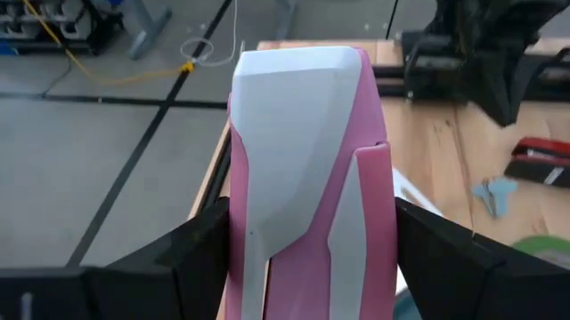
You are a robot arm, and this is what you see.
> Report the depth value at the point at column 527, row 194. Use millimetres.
419 millimetres
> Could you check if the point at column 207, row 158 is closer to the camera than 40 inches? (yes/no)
No
